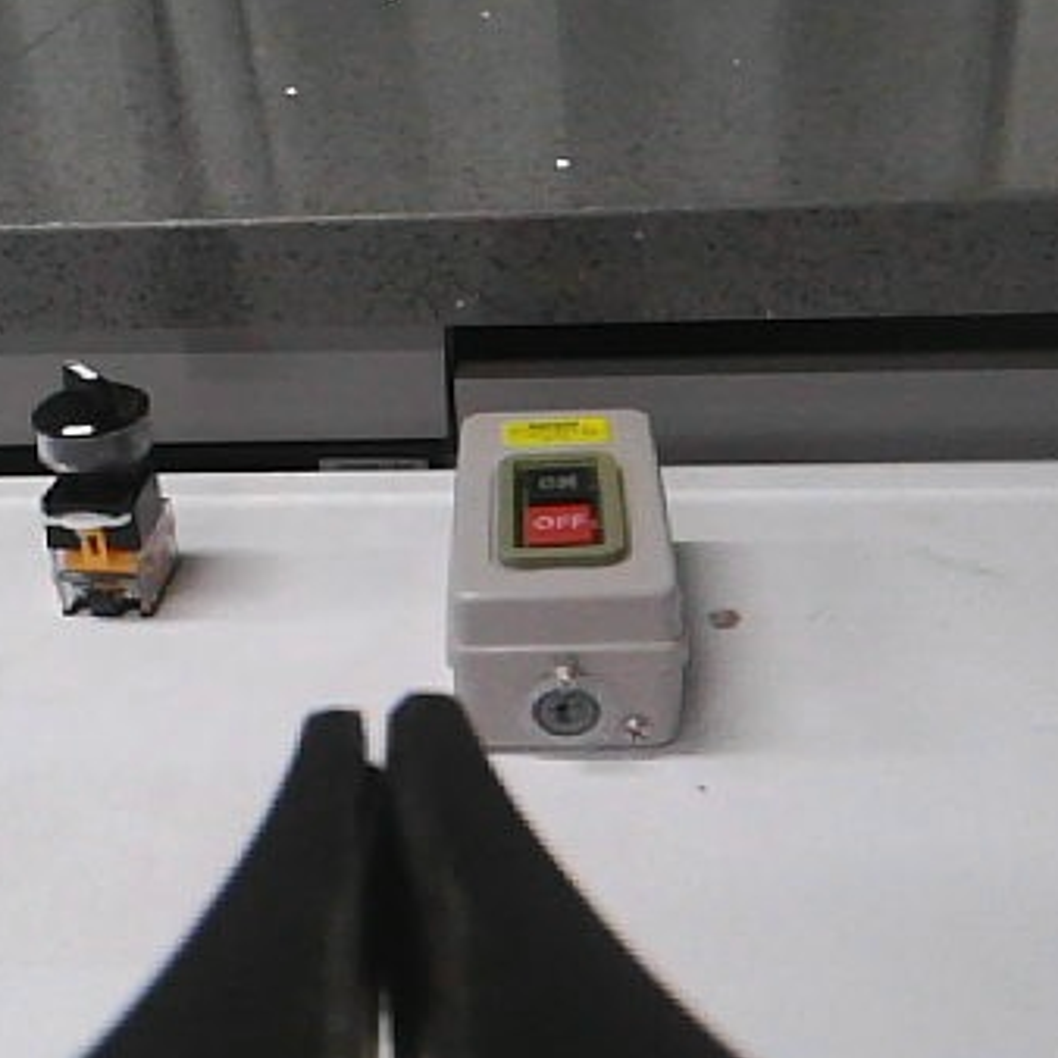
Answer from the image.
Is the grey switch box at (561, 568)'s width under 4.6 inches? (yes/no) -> Yes.
